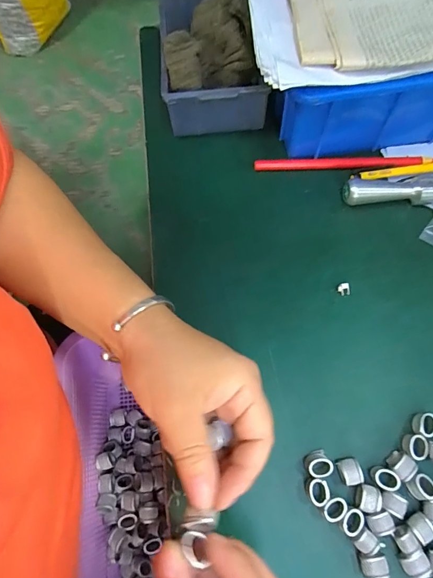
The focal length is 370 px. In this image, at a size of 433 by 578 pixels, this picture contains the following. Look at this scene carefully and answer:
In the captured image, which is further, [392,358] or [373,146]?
[373,146]

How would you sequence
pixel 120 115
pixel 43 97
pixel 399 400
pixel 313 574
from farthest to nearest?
pixel 43 97, pixel 120 115, pixel 399 400, pixel 313 574

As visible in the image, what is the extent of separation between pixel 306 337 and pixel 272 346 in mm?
28

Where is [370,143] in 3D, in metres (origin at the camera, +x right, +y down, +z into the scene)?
(0.140, -0.132, 0.339)

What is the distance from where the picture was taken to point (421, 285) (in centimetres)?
30.7

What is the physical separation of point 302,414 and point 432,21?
30.0 cm

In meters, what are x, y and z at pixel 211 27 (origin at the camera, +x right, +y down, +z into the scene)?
(-0.004, -0.234, 0.336)

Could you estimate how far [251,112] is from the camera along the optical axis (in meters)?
0.342

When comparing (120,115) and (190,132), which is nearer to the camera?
(190,132)

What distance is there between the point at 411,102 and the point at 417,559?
0.325 metres

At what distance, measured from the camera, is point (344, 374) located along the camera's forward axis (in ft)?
0.931

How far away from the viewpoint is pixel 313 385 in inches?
11.08

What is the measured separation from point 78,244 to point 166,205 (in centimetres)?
11.2

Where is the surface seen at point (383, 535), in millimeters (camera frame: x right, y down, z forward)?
(109, 160, 239)

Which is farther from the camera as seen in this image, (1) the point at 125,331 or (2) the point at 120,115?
(2) the point at 120,115

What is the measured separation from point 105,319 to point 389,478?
0.706ft

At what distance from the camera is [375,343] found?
29.0 cm

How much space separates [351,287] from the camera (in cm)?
30.7

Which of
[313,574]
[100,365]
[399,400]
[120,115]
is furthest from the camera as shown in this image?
[120,115]

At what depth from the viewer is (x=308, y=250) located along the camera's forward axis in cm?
31.7

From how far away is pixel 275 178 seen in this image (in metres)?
0.347

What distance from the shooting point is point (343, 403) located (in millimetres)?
277

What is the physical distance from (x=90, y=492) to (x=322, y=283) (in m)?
0.278
